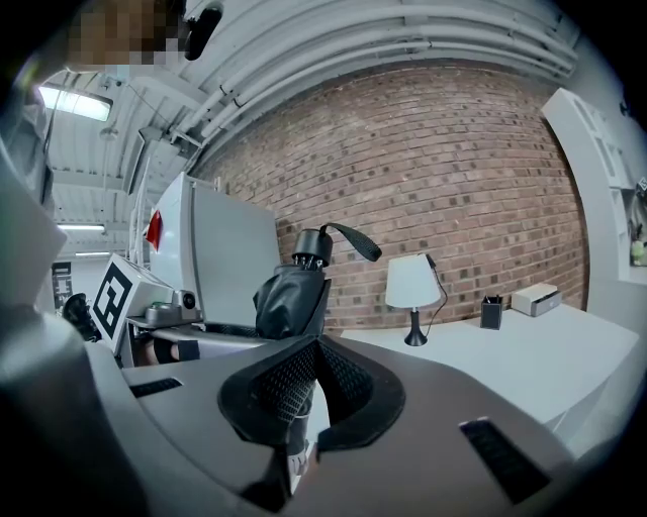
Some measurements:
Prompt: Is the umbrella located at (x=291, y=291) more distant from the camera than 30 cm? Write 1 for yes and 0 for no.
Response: 0

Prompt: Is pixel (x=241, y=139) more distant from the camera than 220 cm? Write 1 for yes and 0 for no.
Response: 0

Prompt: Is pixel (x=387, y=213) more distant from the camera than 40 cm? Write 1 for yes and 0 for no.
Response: 1

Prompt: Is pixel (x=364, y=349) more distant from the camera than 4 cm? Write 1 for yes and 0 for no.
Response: 1

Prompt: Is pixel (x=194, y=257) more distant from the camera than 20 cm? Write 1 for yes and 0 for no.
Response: 1

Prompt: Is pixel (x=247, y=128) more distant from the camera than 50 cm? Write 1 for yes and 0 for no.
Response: 1

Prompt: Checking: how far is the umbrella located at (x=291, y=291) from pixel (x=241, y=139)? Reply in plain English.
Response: The Euclidean distance from the umbrella located at (x=291, y=291) to pixel (x=241, y=139) measures 167.3 cm.

